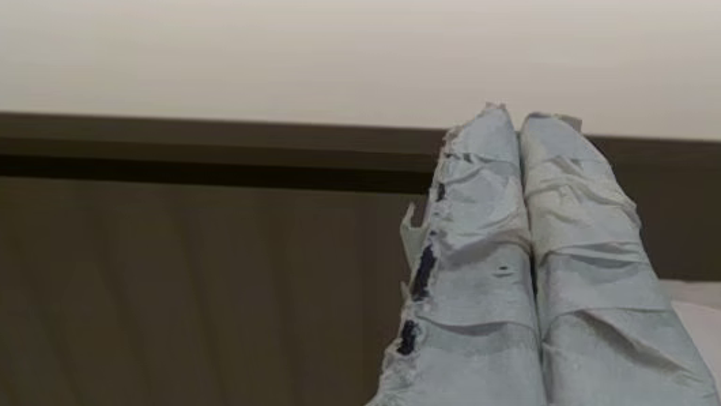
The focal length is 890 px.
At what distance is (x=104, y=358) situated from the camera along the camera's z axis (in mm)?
515

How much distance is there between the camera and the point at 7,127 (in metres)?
0.406

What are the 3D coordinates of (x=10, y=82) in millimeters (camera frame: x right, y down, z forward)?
(-158, -55, 417)

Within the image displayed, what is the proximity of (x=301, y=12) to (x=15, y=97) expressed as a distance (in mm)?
141

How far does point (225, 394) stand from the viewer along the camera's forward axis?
1.736 ft

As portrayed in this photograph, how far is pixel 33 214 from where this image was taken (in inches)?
17.34

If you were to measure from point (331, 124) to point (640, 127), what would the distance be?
0.135 m

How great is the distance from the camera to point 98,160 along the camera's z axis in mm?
427

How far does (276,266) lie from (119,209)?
8.0 centimetres

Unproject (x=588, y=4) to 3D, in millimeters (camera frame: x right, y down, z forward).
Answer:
(121, -105, 459)

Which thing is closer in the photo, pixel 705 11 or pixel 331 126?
pixel 331 126

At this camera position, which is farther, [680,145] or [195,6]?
[195,6]

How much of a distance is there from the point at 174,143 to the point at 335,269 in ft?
0.335

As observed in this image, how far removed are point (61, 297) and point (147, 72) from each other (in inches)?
5.44

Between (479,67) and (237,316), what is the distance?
184 mm

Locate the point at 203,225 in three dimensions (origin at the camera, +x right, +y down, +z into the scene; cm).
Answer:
(-7.4, 1.1, 43.4)

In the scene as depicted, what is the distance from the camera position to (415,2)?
1.526ft

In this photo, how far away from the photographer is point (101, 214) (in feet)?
1.431

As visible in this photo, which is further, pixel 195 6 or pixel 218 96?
pixel 195 6

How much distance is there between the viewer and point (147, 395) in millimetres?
536

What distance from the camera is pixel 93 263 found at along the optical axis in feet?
1.508
